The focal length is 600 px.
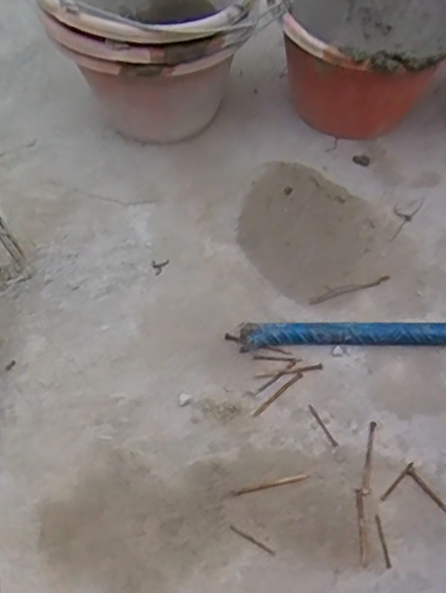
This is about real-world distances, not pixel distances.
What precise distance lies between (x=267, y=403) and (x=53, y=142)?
0.466m

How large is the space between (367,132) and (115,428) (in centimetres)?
50.1

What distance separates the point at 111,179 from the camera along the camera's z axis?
0.786 m

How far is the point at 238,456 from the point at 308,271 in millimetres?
232

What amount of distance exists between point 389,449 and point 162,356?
253 millimetres

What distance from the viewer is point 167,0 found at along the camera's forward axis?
0.821m

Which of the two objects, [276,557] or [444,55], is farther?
[444,55]

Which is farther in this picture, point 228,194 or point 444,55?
point 228,194

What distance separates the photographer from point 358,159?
794 millimetres

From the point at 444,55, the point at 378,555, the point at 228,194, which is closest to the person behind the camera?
the point at 378,555

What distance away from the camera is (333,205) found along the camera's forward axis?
0.755 m

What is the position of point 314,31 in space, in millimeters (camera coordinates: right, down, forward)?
(102, -296, 687)

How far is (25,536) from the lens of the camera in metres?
0.555

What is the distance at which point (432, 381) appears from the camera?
634mm

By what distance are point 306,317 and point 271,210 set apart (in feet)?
0.530

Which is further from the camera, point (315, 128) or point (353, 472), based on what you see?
point (315, 128)

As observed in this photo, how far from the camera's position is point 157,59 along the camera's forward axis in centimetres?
65.6

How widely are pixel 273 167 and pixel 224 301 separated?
0.213 m

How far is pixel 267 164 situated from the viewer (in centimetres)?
79.2

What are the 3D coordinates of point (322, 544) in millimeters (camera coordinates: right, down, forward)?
(92, 230, 553)

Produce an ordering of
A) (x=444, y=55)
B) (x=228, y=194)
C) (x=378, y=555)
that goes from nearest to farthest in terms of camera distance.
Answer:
(x=378, y=555) → (x=444, y=55) → (x=228, y=194)

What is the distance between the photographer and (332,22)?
711mm

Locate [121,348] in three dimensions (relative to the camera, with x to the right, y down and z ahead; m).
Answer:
(-0.111, 0.057, 0.660)
